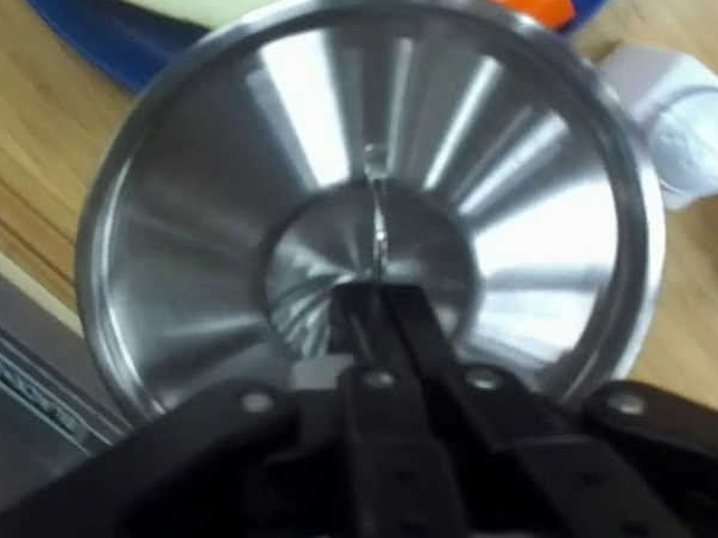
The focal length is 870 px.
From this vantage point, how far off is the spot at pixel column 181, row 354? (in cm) ~18.1 cm
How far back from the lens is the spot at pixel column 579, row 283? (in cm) ~18.6 cm
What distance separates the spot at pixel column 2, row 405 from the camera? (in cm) ~25.6 cm
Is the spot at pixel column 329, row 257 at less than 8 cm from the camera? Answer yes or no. No
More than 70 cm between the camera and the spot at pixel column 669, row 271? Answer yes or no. No
